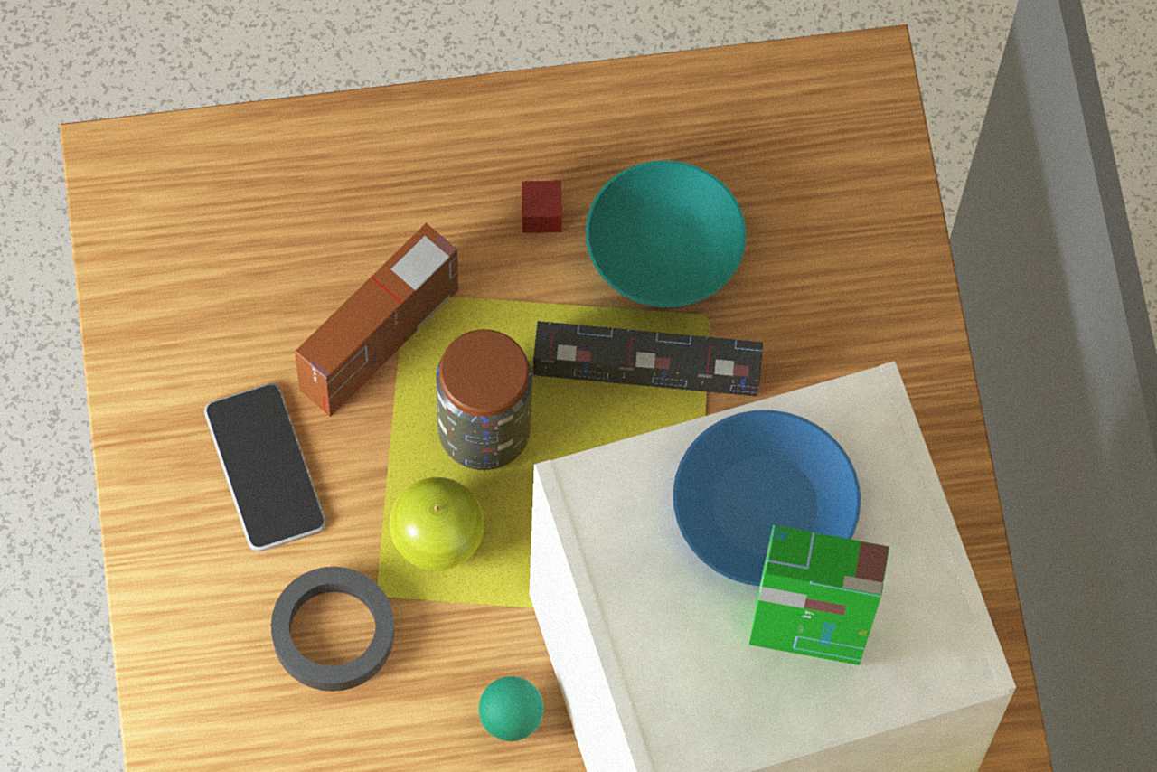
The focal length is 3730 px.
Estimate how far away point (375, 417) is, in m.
3.37
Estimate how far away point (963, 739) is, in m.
3.03
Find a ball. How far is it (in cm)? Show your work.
Pixel: (511, 709)
Edges: (488, 685), (533, 731)
Apparent size = sqrt((533 - 488)**2 + (731 - 685)**2) = 64 px
Actual size ~ 5.5 cm
Distance = focal length * actual size / apparent size = 3730 * 5.5 / 64 = 320.5 cm
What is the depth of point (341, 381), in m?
3.32
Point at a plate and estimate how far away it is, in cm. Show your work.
Pixel: (761, 489)
Edges: (681, 533), (844, 449)
Apparent size = sqrt((844 - 681)**2 + (533 - 449)**2) = 183 px
Actual size ~ 14.9 cm
Distance = focal length * actual size / apparent size = 3730 * 14.9 / 183 = 303.7 cm
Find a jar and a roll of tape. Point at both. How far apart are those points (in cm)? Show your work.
Jar: pixel (484, 400), depth ~ 321.9 cm
Roll of tape: pixel (316, 587), depth ~ 328.3 cm
Difference in the image plane ~ 22.2 cm
Depth difference = 328.3 - 321.9 = 6.4 cm
Distance = sqrt(difference in the image plane**2 + depth difference**2) = sqrt(22.2**2 + 6.4**2) = 23.1 cm
